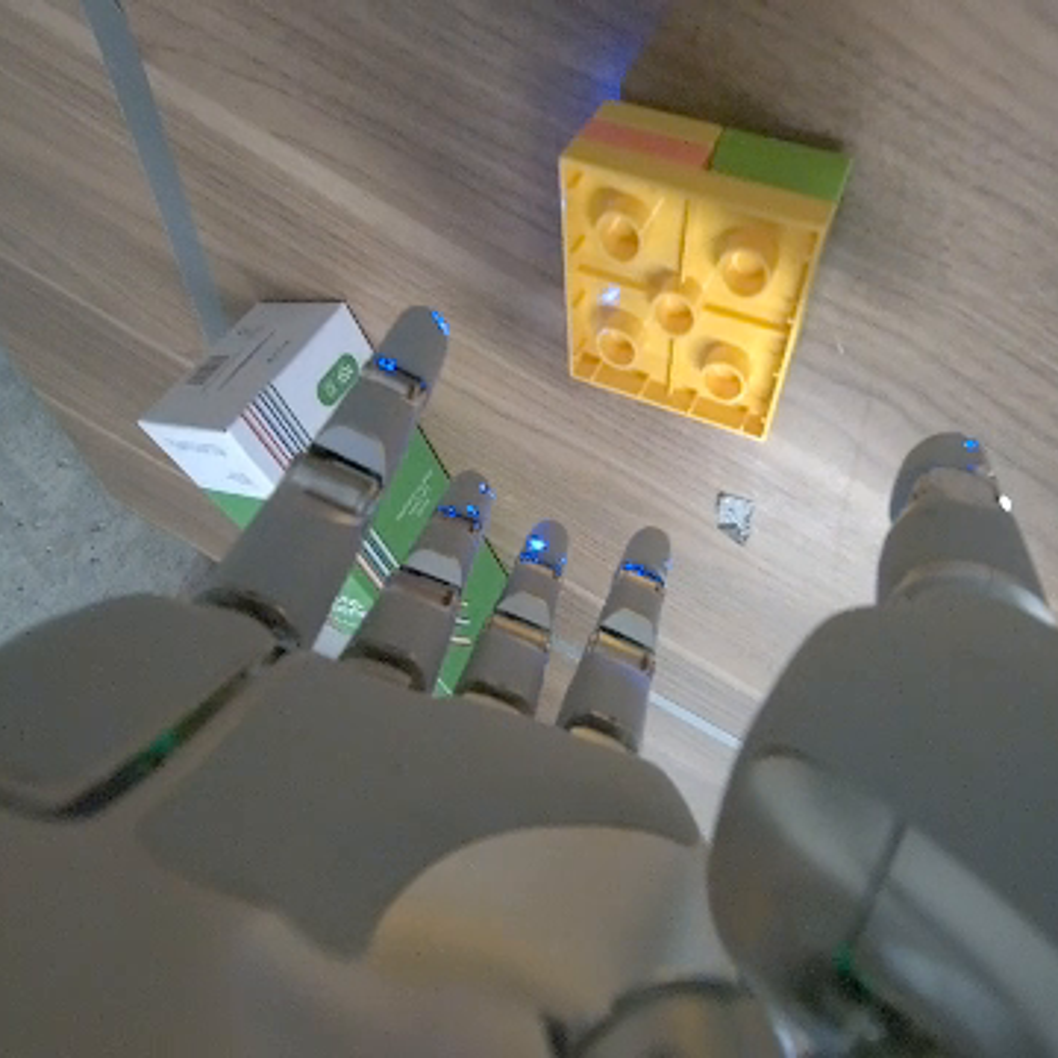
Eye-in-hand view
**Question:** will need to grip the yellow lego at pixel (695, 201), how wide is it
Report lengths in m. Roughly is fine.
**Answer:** 0.06 m.

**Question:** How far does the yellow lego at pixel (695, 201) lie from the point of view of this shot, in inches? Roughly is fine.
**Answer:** 6 in.

